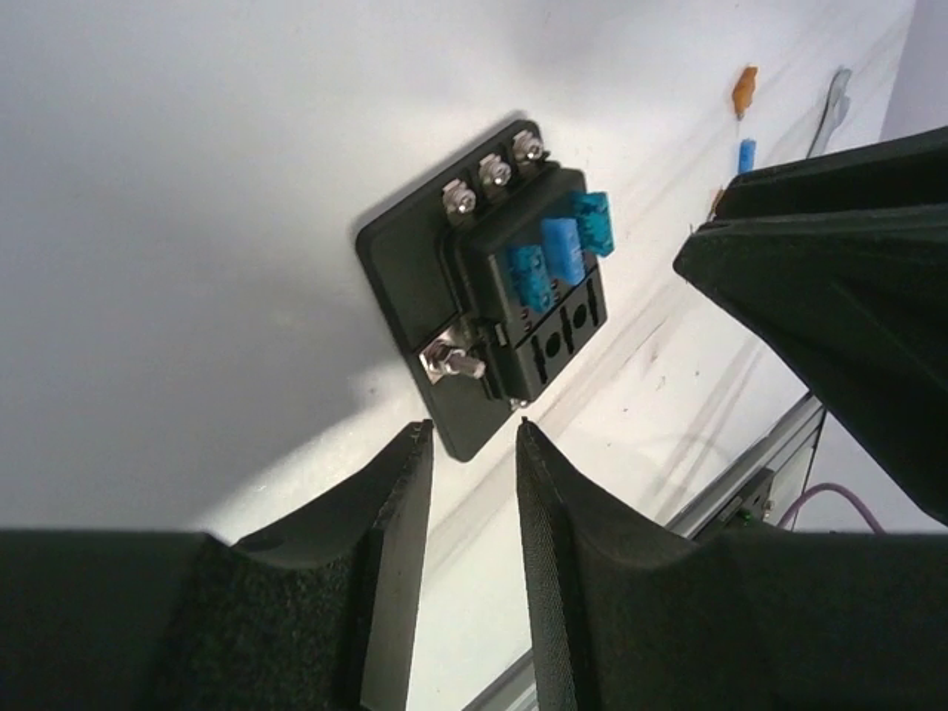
The lateral shift required before the jaws line up with the blue blade fuse at (748, 147) is 14.9 cm right.
The small blue fuse at (560, 233) lies ahead of the gripper tips, along the gripper axis, by 4.8 cm.
Counting only the direction the gripper points, the blue blade fuse at (748, 147) is ahead of the jaw tips by 19.3 cm.
The sideways correction needed to align the end effector with the small blue fuse at (560, 233) is 3.0 cm right.
